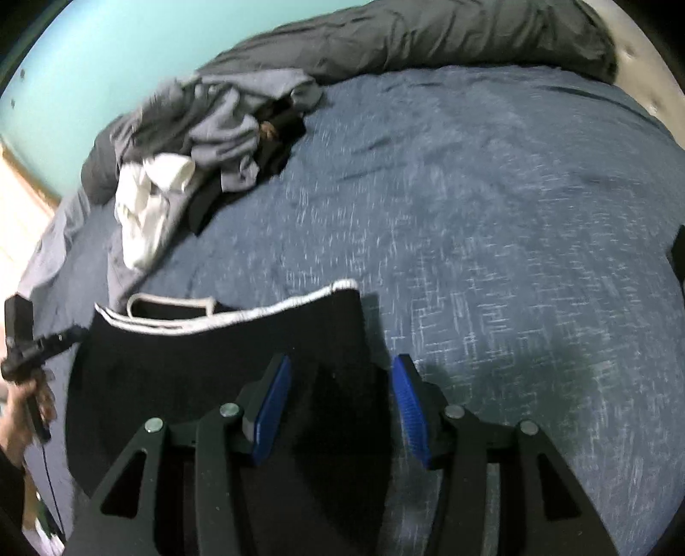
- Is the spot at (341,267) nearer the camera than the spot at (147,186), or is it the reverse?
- The closer one is the spot at (341,267).
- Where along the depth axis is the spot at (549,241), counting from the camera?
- Estimated at 15.7 cm.
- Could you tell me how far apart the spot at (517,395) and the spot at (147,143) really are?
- Approximately 49.9 cm.
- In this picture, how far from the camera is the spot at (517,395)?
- About 12.4 cm from the camera.
